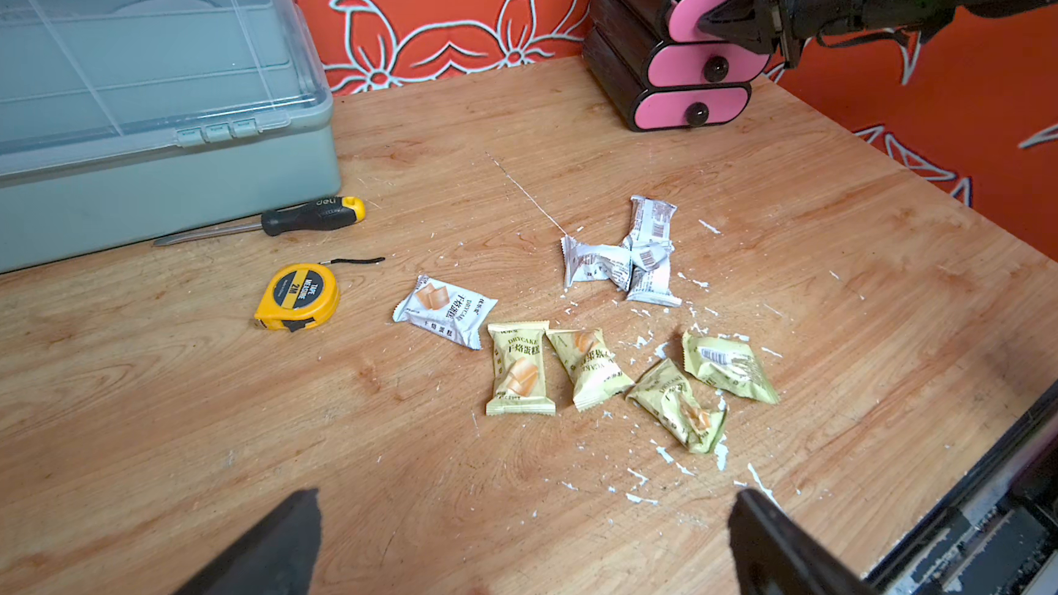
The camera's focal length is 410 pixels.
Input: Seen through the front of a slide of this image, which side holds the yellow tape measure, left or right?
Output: left
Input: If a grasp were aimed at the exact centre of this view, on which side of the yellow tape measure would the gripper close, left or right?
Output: right
